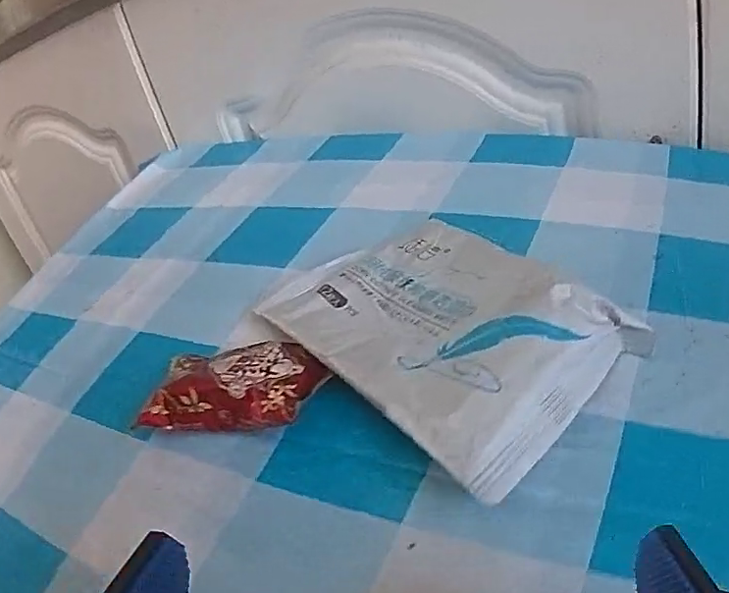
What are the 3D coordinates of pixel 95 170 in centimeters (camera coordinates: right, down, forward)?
(-27.8, -13.6, 57.3)

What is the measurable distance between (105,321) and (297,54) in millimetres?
222

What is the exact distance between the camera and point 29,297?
1.190 feet

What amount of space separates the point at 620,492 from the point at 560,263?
116mm

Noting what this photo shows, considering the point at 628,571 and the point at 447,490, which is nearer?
the point at 628,571

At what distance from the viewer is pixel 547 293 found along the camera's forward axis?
7.80 inches

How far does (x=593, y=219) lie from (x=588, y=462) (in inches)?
5.48

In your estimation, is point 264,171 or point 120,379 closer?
point 120,379

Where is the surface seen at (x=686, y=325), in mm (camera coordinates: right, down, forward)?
(121, 8, 206)

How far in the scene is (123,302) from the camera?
31.7cm

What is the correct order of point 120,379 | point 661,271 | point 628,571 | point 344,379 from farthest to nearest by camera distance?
point 120,379, point 661,271, point 344,379, point 628,571

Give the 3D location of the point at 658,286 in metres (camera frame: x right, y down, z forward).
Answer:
(0.119, -0.007, 0.226)

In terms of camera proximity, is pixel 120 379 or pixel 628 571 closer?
pixel 628 571

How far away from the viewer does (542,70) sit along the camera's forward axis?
33.5 cm

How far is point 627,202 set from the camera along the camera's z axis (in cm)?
27.7

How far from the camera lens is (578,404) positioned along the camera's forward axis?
18.3 cm

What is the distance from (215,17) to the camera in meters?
0.403

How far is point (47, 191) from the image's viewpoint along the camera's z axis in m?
0.637

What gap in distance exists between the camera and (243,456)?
0.689ft

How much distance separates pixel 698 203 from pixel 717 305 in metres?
0.080

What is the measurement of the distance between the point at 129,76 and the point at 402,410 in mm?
429

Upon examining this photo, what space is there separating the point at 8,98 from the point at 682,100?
2.088 ft

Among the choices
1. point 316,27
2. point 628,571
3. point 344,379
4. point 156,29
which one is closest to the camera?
point 628,571
